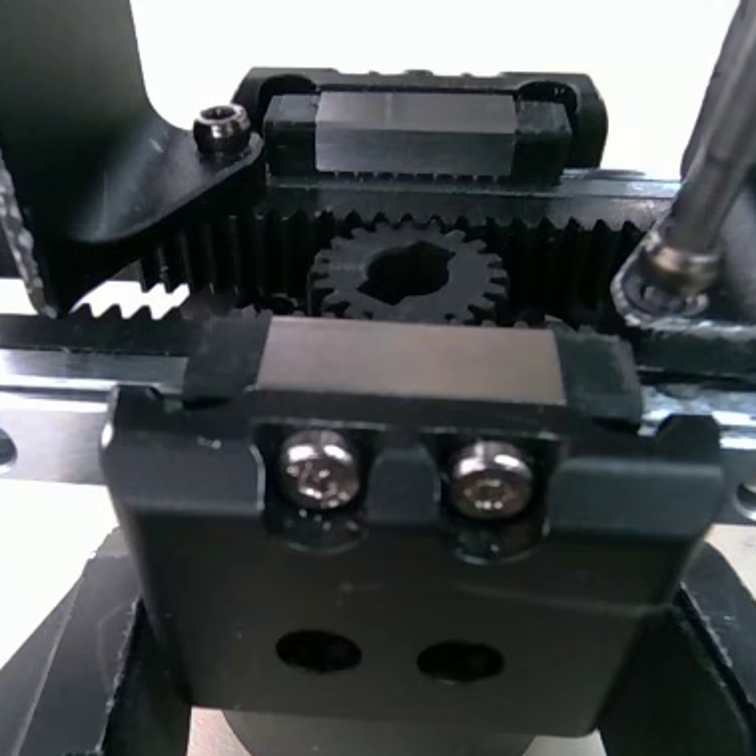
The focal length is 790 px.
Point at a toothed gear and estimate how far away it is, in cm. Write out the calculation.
Position in the image: (407, 274)
Edges: (312, 269), (505, 277)
Span in pixels = sqrt((505 - 312)**2 + (277 - 269)**2) = 193 px
Real span ~ 1.6 cm
Distance from the camera = focal length * real span / span in pixels = 790 * 1.6 / 193 = 6.5 cm
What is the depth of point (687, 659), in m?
0.065
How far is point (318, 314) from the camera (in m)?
0.066
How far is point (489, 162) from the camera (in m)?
0.073
